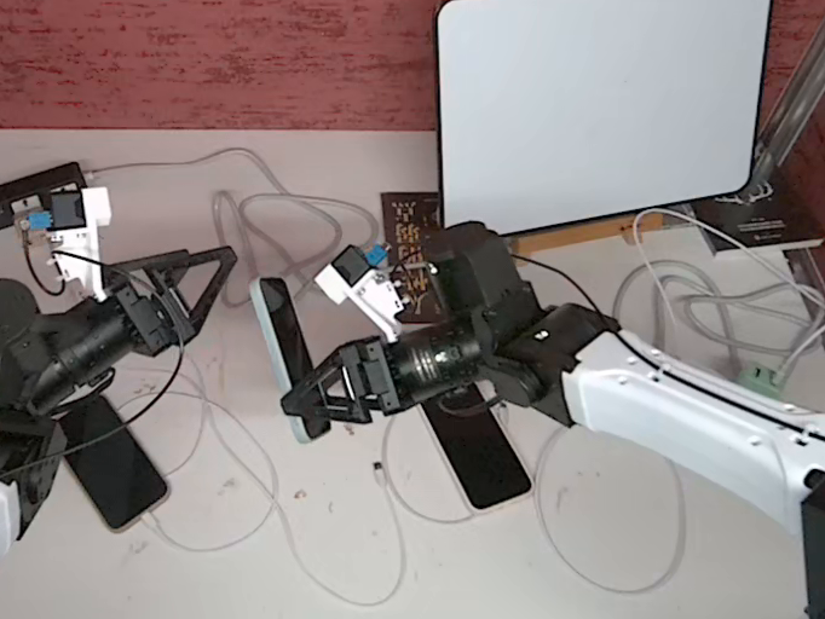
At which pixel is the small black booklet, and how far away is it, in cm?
(769, 215), 115.1 cm
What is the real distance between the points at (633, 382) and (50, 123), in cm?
92.4
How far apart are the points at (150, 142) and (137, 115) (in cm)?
4.1
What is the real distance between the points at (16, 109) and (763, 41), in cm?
97.1
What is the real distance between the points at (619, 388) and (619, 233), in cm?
55.7
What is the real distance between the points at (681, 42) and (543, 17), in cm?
20.6
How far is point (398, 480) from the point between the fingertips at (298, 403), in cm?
21.5
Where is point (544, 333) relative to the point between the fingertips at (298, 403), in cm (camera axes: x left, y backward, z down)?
-18.4, 12.9, -7.8
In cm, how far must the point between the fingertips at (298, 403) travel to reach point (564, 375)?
25.6
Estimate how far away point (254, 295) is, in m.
0.76
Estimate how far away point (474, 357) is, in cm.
70.6
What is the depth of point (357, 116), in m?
1.24
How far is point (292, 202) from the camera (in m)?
1.17
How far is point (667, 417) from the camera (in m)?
0.55
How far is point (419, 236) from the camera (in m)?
1.12
